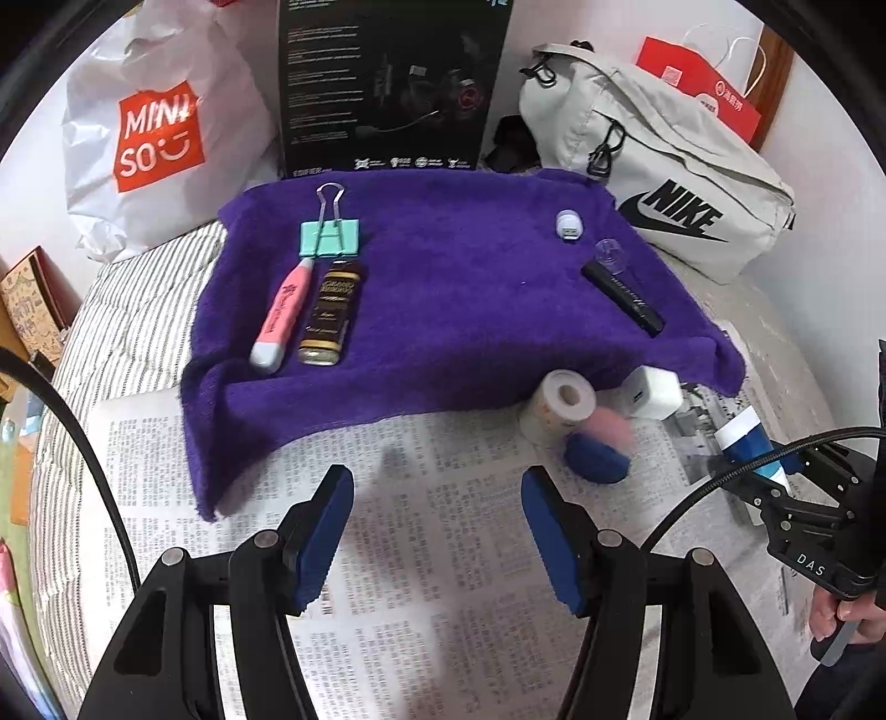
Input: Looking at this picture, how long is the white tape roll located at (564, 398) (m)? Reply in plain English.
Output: The real-world length of the white tape roll located at (564, 398) comes to approximately 0.041 metres.
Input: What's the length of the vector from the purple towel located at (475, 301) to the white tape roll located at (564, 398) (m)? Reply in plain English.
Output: The segment joining the purple towel located at (475, 301) and the white tape roll located at (564, 398) has a length of 0.090 metres.
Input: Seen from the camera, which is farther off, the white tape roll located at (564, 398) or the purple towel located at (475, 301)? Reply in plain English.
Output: Of the white tape roll located at (564, 398) and the purple towel located at (475, 301), the more distant from the viewpoint is the purple towel.
